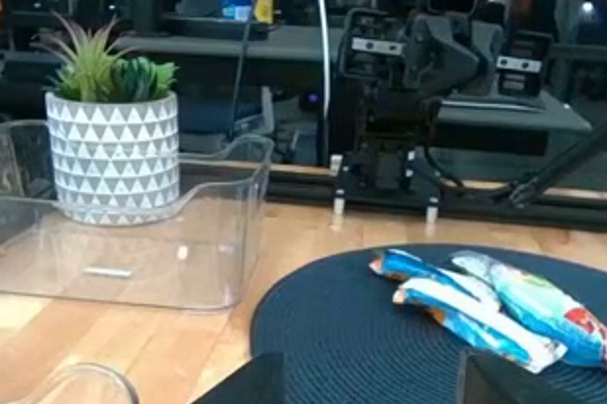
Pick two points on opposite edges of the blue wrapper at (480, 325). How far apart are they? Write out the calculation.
Physical size ≈ 12.6 cm
Edge pixels: (402, 284), (551, 363)
Size in the image = √((551 − 402)² + (363 − 284)²) = 169 px
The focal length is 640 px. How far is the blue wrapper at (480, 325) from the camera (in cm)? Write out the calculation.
Distance from the camera = focal length × physical size / size in the image = 640 × 12.6 / 169 = 47.7 cm
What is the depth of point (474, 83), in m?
0.512
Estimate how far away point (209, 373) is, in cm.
42.6
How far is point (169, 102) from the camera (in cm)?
66.0
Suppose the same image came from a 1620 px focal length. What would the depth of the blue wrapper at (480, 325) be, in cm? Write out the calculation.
Distance from the camera = focal length × physical size / size in the image = 1620 × 12.6 / 169 = 120.8 cm
